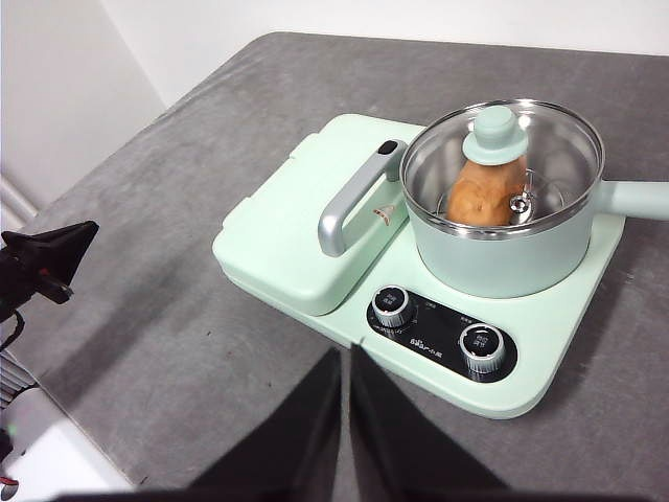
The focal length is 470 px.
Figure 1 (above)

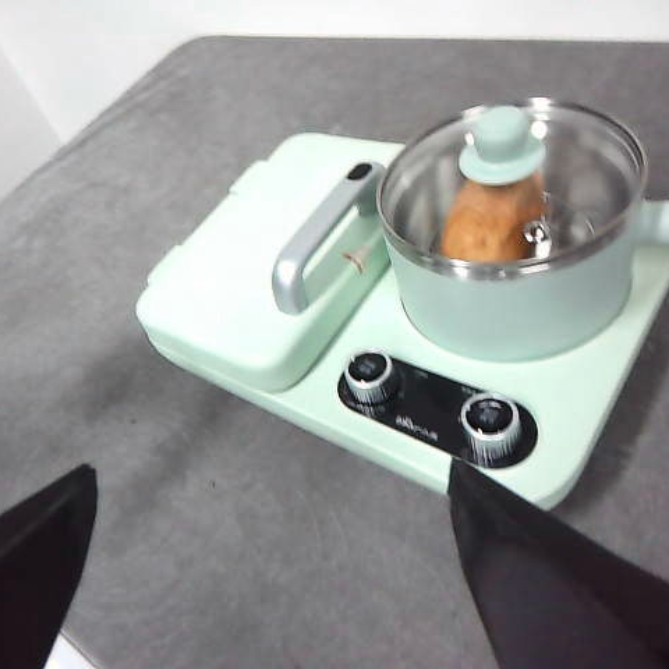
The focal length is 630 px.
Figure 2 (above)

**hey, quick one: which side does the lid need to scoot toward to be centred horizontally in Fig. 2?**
Left.

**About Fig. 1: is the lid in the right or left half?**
Right.

